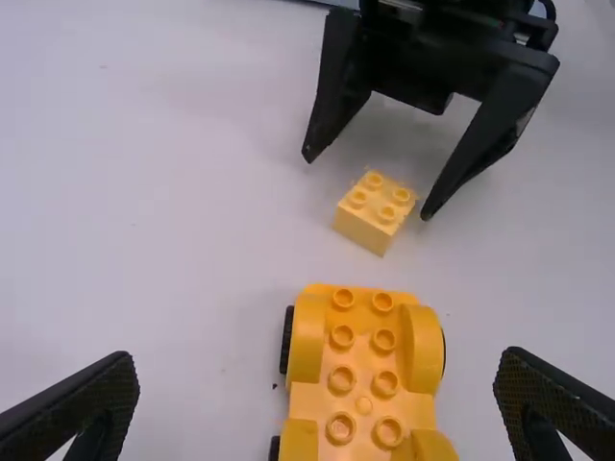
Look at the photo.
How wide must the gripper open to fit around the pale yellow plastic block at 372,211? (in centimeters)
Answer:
3.1 cm
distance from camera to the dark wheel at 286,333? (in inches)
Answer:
5.5 in
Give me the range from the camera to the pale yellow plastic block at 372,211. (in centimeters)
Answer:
18.8 cm
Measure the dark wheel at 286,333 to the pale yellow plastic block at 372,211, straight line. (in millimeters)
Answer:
79 mm
